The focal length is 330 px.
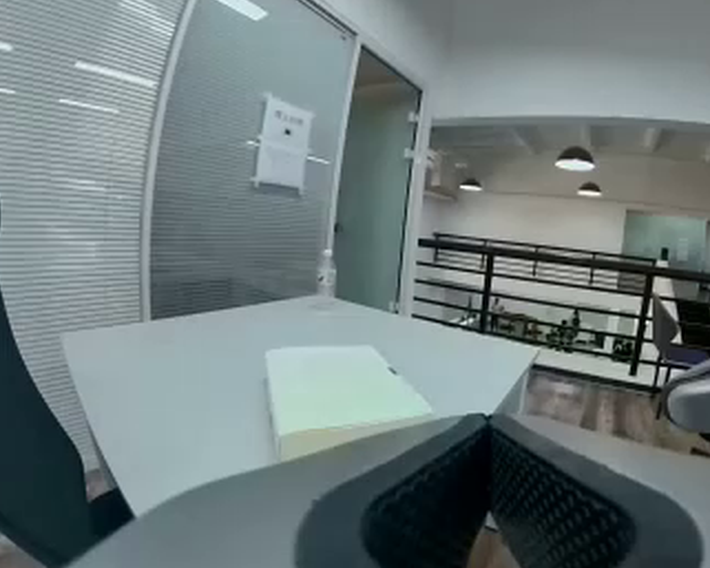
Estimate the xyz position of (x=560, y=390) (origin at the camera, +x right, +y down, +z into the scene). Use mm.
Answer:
(1473, 854, 2131)

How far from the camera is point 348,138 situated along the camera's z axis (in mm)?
2381

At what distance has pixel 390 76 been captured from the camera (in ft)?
7.93

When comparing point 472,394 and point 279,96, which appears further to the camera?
point 279,96

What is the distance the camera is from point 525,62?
2.21 metres

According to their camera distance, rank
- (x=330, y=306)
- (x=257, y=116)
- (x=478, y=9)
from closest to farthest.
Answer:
(x=330, y=306), (x=257, y=116), (x=478, y=9)

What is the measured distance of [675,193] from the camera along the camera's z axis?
3.67 m

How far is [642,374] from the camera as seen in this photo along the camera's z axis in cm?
191.1

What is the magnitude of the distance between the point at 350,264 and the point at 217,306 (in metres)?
1.15

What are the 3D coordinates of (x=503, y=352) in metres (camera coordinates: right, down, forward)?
(0.422, 0.213, 0.912)

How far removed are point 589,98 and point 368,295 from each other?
247.2 centimetres

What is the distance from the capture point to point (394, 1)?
2172mm

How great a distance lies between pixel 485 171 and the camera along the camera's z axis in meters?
5.39

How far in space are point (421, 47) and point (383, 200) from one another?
4.671 ft

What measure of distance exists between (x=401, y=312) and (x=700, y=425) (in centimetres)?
308.5

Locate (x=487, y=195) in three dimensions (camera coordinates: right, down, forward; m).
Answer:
(2.264, -1.579, 5.425)

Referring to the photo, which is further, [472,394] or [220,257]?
[220,257]

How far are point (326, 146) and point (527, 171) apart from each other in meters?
4.31

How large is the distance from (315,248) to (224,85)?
1.08 meters

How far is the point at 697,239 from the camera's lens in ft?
11.48

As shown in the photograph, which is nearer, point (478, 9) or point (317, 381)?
point (317, 381)

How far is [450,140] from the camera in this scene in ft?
16.08

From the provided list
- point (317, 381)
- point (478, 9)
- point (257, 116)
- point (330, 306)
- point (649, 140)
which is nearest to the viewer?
point (317, 381)
